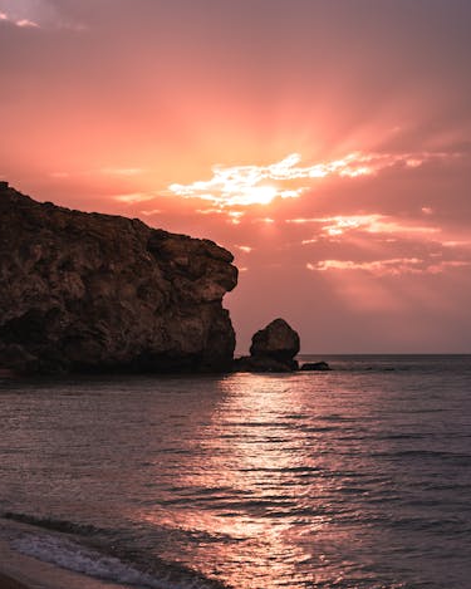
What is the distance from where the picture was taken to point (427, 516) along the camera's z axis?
13925 millimetres

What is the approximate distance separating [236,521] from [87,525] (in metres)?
2.91

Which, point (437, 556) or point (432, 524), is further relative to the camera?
point (432, 524)

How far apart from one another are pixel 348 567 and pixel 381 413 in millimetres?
31763

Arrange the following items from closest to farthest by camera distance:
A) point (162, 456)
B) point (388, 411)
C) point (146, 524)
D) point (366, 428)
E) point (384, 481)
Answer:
point (146, 524)
point (384, 481)
point (162, 456)
point (366, 428)
point (388, 411)

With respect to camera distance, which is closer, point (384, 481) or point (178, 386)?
point (384, 481)

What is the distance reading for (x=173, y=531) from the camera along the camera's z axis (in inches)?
500

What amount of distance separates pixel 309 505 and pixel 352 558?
4239mm

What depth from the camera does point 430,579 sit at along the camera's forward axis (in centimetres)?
994

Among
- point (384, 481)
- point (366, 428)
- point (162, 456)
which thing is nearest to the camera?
point (384, 481)

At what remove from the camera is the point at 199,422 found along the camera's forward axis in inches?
1424

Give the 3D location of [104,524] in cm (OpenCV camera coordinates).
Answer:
(-250, 442, 1321)

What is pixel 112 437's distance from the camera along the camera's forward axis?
2807 cm

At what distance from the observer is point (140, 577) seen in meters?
10.1

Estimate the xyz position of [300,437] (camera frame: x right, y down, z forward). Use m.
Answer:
(2.82, 6.20, 29.54)

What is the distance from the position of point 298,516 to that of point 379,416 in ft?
86.7

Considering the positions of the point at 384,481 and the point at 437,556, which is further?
the point at 384,481

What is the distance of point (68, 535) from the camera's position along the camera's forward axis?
1254cm

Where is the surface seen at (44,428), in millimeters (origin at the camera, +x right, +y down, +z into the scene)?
(-8488, 6014, 30815)

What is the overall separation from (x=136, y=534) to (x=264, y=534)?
92.8 inches

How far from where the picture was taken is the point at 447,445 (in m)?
26.0

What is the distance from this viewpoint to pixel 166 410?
43.4m

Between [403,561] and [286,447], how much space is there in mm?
15504
